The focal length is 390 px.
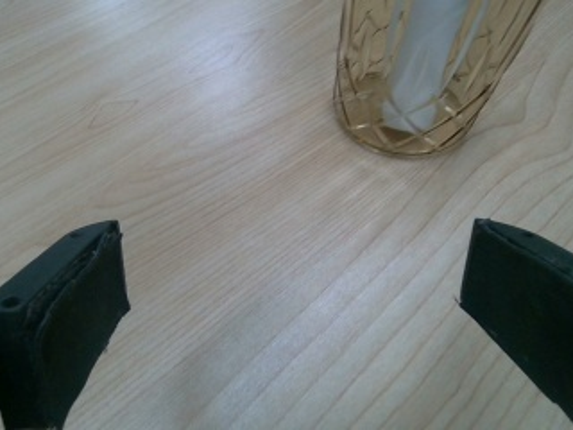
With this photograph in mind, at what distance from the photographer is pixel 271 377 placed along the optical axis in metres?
0.139

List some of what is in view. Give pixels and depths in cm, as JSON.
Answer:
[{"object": "mug", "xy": [425, 81], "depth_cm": 15.9}]

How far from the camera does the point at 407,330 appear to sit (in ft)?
0.494

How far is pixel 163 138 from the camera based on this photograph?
7.98 inches

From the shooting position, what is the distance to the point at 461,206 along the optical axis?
18.3cm

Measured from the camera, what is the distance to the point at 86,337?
72 millimetres

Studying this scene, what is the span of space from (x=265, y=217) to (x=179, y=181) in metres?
0.047

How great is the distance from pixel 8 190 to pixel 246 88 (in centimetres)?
13.8

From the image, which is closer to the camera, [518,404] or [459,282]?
[518,404]

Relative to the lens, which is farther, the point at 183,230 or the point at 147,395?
the point at 183,230

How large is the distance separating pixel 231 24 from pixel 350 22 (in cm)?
12.9

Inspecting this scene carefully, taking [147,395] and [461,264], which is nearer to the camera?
[147,395]

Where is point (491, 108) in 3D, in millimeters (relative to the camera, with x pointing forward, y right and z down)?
(219, 109, -57)

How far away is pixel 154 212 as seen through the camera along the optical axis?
0.177 m

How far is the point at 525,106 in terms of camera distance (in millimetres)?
220

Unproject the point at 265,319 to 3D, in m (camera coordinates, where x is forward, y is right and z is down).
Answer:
(0.151, -0.008, 0.041)

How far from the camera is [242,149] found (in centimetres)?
20.0
